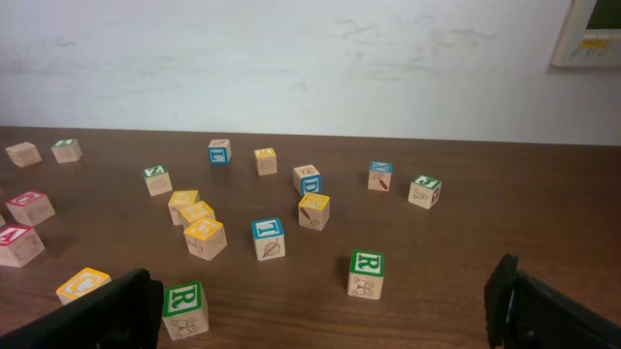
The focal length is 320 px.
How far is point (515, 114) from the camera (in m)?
0.571
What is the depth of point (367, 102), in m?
0.586
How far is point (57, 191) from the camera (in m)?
0.460
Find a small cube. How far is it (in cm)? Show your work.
Pixel: (31, 208)
Edge pixels: (23, 194), (38, 223)
Apparent size = sqrt((38 - 23)^2 + (223 - 194)^2) = 33 px
Real size: about 4.1 cm
Depth = focal length * real size / apparent size = 320 * 4.1 / 33 = 39.8 cm
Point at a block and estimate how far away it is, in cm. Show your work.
Pixel: (365, 284)
Edge pixels: (363, 297), (369, 251)
Apparent size = sqrt((369 - 363)^2 + (297 - 251)^2) = 46 px
Real size: about 4.2 cm
Depth = focal length * real size / apparent size = 320 * 4.2 / 46 = 29.2 cm
